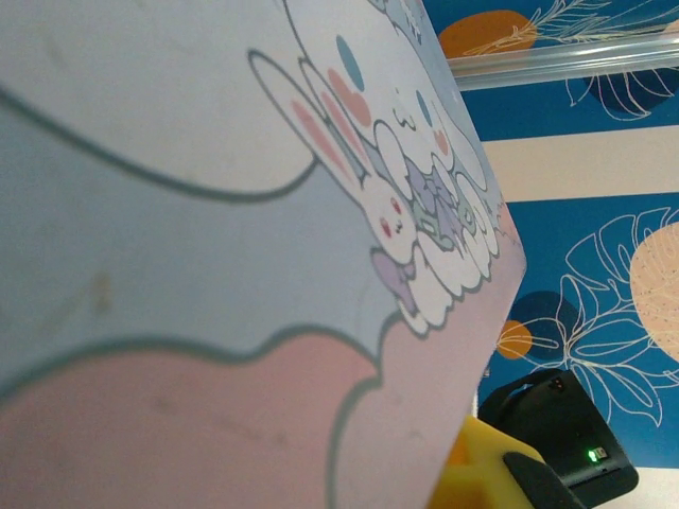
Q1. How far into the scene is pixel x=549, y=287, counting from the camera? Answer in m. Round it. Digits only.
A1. 0.68

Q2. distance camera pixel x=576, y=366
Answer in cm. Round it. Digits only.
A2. 65

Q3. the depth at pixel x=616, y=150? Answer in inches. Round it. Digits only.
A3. 27

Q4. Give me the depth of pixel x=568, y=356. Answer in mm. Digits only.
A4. 656

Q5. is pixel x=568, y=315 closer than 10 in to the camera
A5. No

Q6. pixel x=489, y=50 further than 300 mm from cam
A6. Yes

